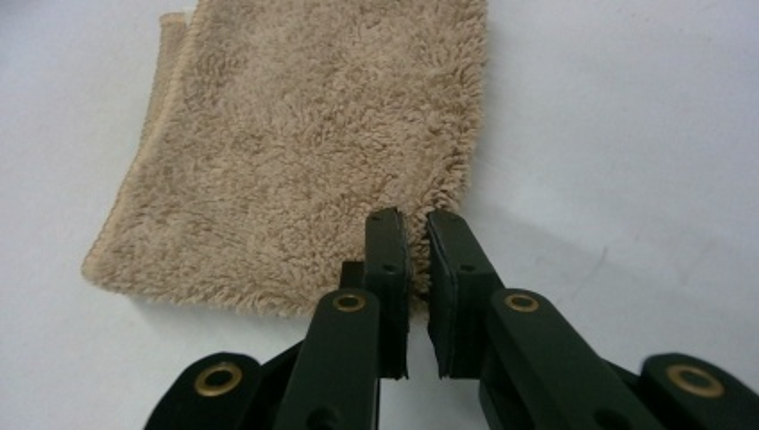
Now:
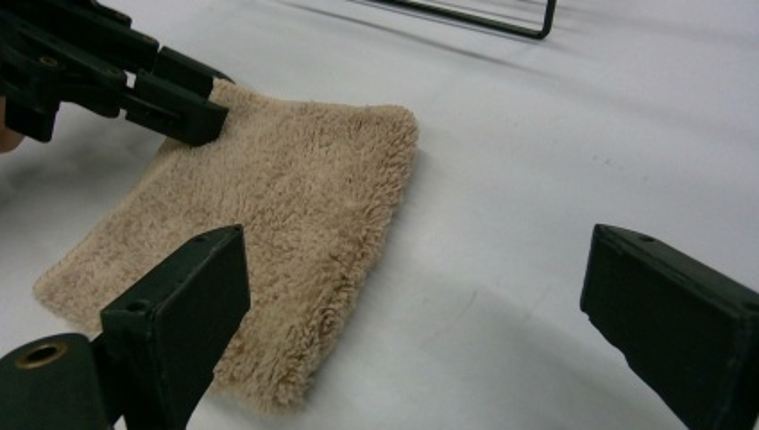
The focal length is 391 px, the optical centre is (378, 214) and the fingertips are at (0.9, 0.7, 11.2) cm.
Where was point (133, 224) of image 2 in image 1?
[173, 171]
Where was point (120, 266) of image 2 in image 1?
[183, 219]
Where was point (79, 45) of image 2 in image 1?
out of view
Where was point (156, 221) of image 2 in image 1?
[200, 162]
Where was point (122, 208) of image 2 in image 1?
[149, 156]
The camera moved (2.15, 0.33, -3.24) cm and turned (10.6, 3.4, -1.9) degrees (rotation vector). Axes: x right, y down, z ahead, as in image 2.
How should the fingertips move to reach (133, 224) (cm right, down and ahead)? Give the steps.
Match in image 1: (173, 171)
Lens distortion: small
Corrected for the turn = (173, 171) rotated by (-10.6, -3.4, 1.9) degrees = (144, 236)
Parallax in y = 236 - 224 = 12 px
Pixels from centre = 236 - 214 = 22 px
Depth = (focal length · move down - pixels from centre · move ahead) / parallax = (391 · 0.33 - 22 · (-3.24)) / 12 = (129.03 - (-71.28)) / 12 = 200.31 / 12 = 16.7 cm
Right of the camera = (x - centre x) · depth / focal length = (133 - 378) · 16.7 / 391 = -10.5 cm
Down from the camera = (y - centre y) · depth / focal length = (224 - 214) · 16.7 / 391 = 0.4 cm
From the fingertips = (right, down, depth) - fingertips = (-10.5, 0.4, 16.7) - (0.9, 0.7, 11.2) = (-11.4, -0.3, 5.5) cm
Between the fingers? no
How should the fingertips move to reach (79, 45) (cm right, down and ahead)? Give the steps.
Match in image 1: out of view, so can't triangulate
Depth ≈ 19.2 cm
Right of the camera ≈ -14.9 cm
Down from the camera ≈ -8.4 cm
From the fingertips = (right, down, depth) - fingertips = (-14.9, -8.4, 19.2) - (0.9, 0.7, 11.2) = (-15.8, -9.1, 8.0) cm
Between the fingers? no
